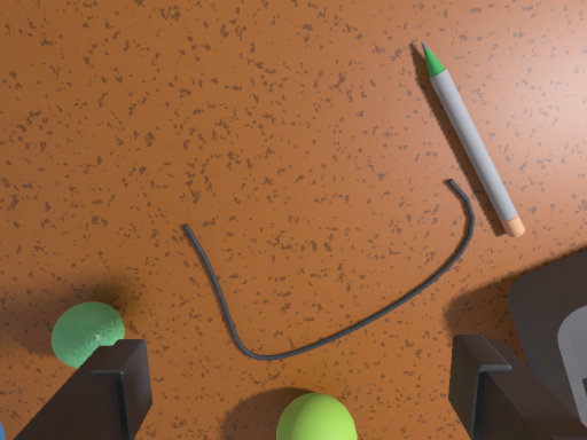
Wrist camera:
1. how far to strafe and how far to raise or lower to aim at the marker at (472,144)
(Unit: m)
right: 0.111 m; up: 0.070 m
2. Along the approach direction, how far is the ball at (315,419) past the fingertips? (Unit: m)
~0.106 m
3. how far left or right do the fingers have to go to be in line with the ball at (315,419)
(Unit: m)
right: 0.012 m
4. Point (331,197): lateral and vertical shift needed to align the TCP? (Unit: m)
right: 0.023 m; up: 0.035 m
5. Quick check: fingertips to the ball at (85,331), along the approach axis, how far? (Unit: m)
~0.103 m
